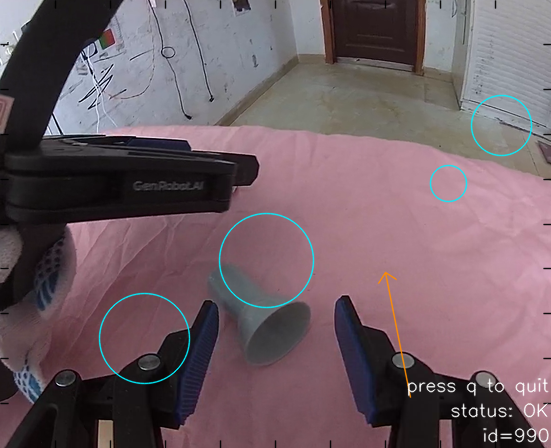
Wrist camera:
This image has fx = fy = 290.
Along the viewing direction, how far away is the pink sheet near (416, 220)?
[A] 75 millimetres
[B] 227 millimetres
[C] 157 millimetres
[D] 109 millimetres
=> C
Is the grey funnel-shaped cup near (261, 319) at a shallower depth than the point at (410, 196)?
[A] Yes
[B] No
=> A
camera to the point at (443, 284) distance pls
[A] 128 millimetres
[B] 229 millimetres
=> A
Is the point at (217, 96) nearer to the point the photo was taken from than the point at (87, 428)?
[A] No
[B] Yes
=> A
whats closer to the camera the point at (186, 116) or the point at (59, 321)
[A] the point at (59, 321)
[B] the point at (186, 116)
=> A
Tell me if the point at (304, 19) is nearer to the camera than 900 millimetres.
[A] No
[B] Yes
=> A
